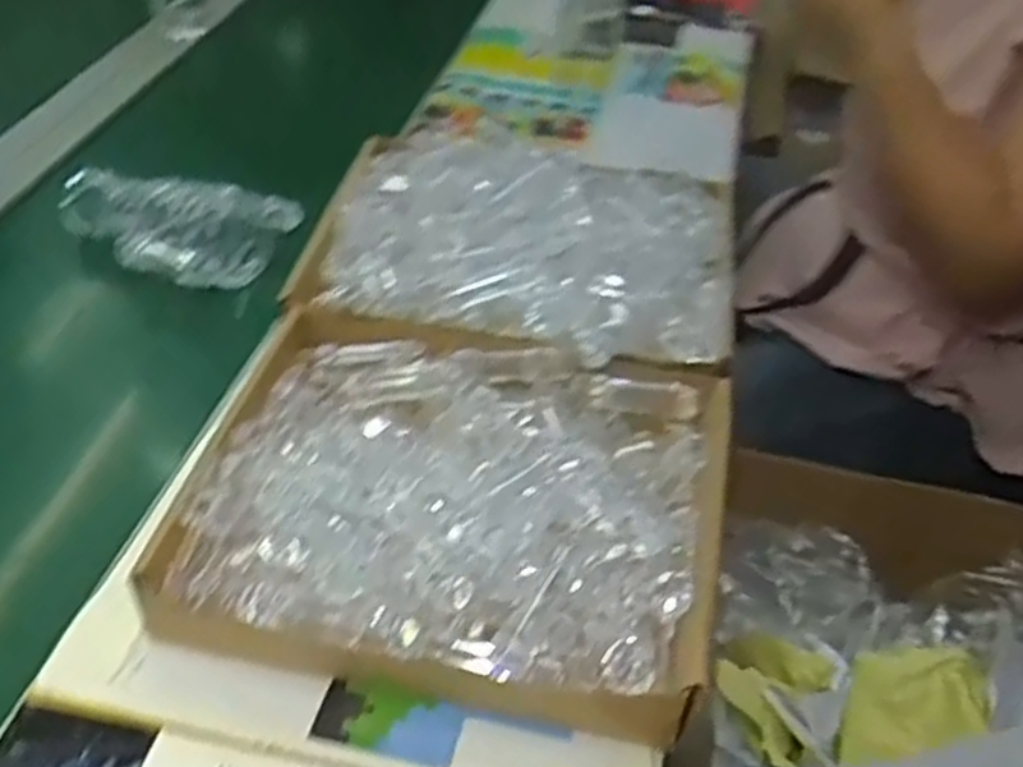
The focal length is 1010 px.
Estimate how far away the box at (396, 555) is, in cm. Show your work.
Edge pixels: (143, 551), (707, 674)
Actual size ≈ 35.0 cm
Size in the image = √((707 - 143)² + (674 - 551)²) = 577 px
Depth = focal length × actual size / size in the image = 1010 × 35.0 / 577 = 61.3 cm
